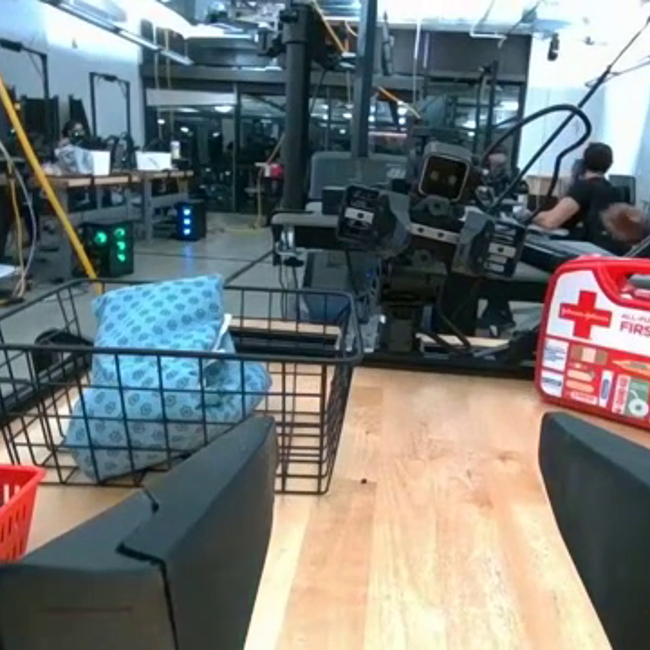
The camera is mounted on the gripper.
With 20 centimetres more along my pointing direction, would I still be short of the blue patterned cloth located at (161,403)? Yes.
How far should the hand move laterally to line up with the blue patterned cloth? Roughly is fine. Answer in a sentence. The left-right offset of the blue patterned cloth with respect to the end effector is 15 centimetres to the left.
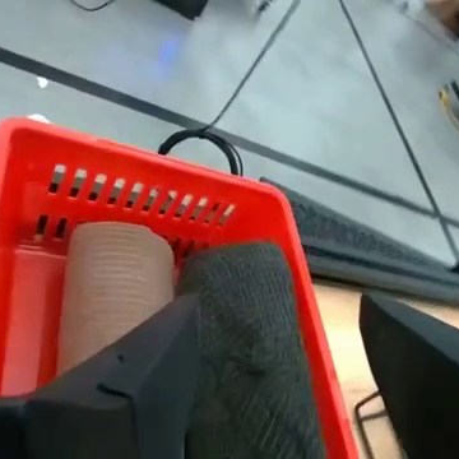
With 6 centimetres more along my pointing direction, would I still be short of the red basket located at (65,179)? No.
How far should the hand move laterally to line up with the red basket? Roughly is fine. Answer in a sentence. The left-right offset of the red basket with respect to the end effector is 7 centimetres to the left.
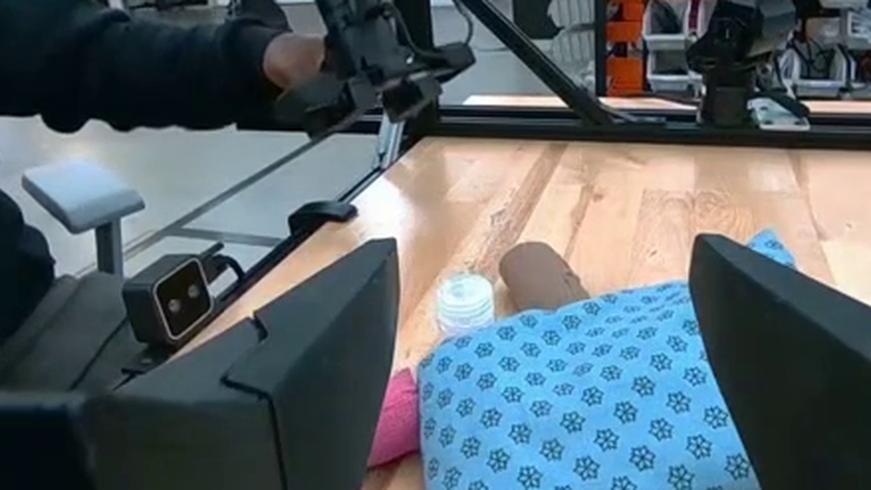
With 20 centimetres more along my pointing direction, would I still be short of the blue patterned cloth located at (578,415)? No.
How far should the hand move laterally to line up with the blue patterned cloth? Roughly is fine. Answer in a sentence. The left-right offset of the blue patterned cloth with respect to the end effector is 3 centimetres to the right.
